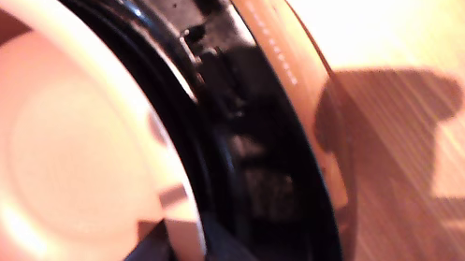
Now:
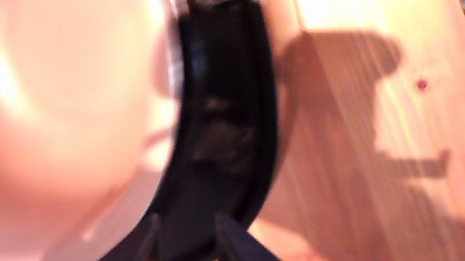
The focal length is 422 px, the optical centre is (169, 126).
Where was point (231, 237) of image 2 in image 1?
on the gripper
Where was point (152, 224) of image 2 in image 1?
on the gripper
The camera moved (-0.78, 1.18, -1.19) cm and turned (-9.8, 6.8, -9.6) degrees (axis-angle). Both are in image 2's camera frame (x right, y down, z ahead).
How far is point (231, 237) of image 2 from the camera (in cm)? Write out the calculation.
In image 1: it moves with the camera, so can't triangulate
Estimated depth ≈ 11.0 cm
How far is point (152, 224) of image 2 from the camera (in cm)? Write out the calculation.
In image 1: it moves with the camera, so can't triangulate
Estimated depth ≈ 12.0 cm
